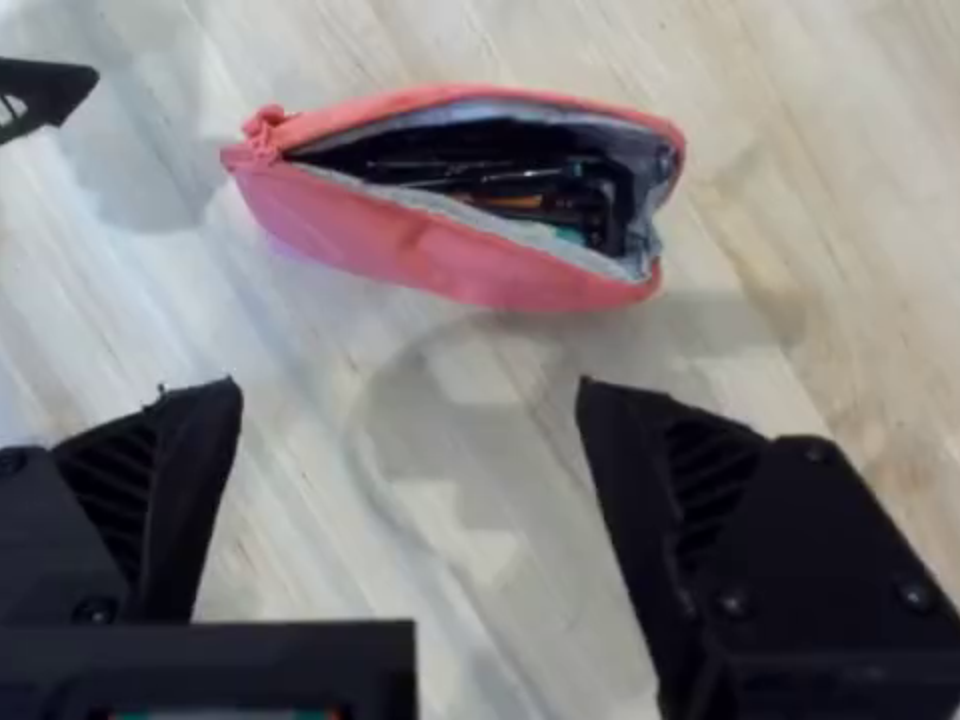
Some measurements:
Q: I'm about to grab the bag. How wide is it (centimeters)? No need to be exact. Answer in a sentence.
A: It's about 10cm across.
Q: Along whichever side is longest, how long is the bag (centimeters)? No need to be exact. Answer in a sentence.
A: My estimate is 21cm.
Q: Find the distance between the bag and the camera. Report lengths in centimeters. No need to be exact. Tell me briefly.
A: Estimated at 34cm.
